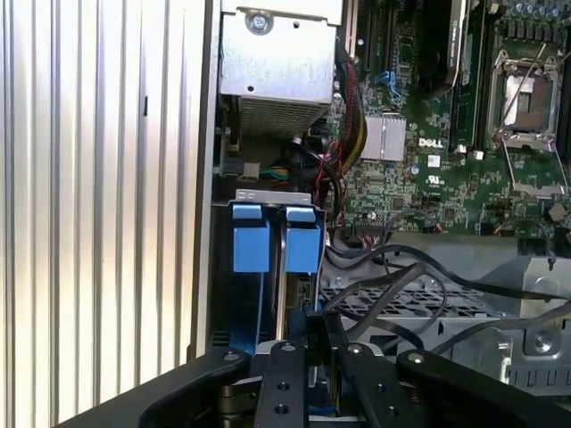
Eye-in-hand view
Estimate the camera's range to the disk seen at (302, 245). (Unit: cm)
20.9 cm
What's the length of the vector from the spot at (351, 22) to the spot at (52, 16) (cm)?
27.7 cm
Tell me the distance from the viewpoint to the spot at (52, 16). (Unit: cm)
32.4 cm
Can you tell how far the spot at (136, 23) is from the camera (cm)?
33.6 cm
I need the actual distance from the disk seen at (302, 245) to the spot at (136, 23), not the on-screen one. (Unit: cm)
28.5 cm
distance camera the spot at (360, 12)
(Unit: cm)
33.3 cm
Which is the more faraway one, the spot at (53, 103) or the spot at (322, 169)?
the spot at (53, 103)
Between the spot at (53, 103) and the spot at (322, 169), what's the distance (cm)?
26.0 cm
